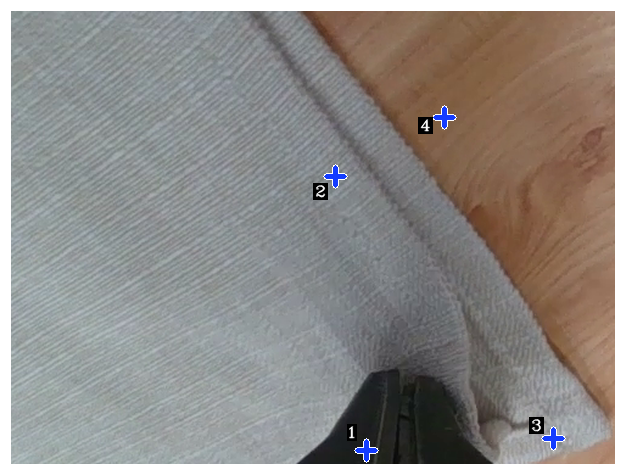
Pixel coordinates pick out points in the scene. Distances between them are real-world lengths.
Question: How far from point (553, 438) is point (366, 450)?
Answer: Estimated: 6.8 cm.

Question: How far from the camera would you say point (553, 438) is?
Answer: It's about 15.4 cm away.

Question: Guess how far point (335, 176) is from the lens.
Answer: Approximately 13.6 cm.

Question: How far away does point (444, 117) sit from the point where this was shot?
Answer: It's about 12.8 cm away.

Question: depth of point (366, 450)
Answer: Maybe 10.2 cm.

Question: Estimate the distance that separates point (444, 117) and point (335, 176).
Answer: It's about 2.1 cm.

